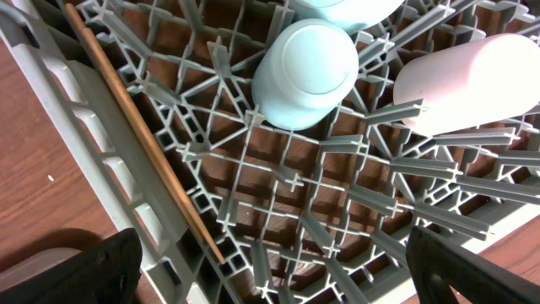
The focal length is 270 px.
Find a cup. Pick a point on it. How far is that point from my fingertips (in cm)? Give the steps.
Where the fingertips would meet: at (266, 251), depth ~ 9.5 cm
Cup: at (472, 84), depth ~ 18.6 cm
Ahead = object depth - fingertip depth = 18.6 - 9.5 = 9.1 cm
Right of the fingertips ~ 14.1 cm
Down from the fingertips ~ -8.0 cm
Total distance = sqrt(ahead**2 + right**2 + down**2) = sqrt(9.1**2 + 14.1**2 + (-8.0)**2) = 18.6 cm
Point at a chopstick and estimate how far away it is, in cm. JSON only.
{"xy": [144, 134], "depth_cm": 24.0}
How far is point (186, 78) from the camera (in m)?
0.262
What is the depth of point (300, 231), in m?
0.275
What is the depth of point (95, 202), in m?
0.264
